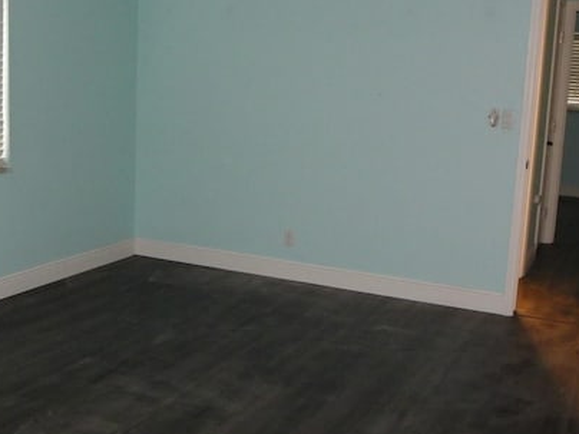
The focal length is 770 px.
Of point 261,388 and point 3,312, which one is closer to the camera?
point 261,388

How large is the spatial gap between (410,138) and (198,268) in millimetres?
1833

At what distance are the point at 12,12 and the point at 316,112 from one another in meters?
2.09

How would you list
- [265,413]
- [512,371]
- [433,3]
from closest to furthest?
[265,413] → [512,371] → [433,3]

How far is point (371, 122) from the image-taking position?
517cm

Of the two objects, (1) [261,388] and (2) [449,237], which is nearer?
(1) [261,388]

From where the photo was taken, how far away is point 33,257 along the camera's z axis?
4966 millimetres

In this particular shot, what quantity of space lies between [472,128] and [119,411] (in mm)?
2814

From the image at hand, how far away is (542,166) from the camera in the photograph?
21.0ft

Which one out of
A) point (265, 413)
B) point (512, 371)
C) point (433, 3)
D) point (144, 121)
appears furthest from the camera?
point (144, 121)

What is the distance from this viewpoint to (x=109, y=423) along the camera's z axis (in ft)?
10.7

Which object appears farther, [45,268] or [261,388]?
[45,268]

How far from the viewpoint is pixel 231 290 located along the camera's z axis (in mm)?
5241

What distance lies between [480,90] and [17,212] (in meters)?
3.00

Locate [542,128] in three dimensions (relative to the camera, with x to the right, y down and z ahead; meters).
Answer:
(1.94, -0.69, 6.08)

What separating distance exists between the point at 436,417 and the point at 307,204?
2215 millimetres

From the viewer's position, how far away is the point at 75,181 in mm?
5281

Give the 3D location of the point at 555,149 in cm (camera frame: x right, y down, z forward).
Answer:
(231, -59, 692)

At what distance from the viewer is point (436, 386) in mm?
3877

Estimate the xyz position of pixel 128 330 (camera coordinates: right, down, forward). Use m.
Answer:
(-0.92, 0.64, 4.36)

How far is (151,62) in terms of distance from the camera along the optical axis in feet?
18.9

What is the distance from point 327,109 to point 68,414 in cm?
280

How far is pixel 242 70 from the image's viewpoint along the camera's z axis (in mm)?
5474
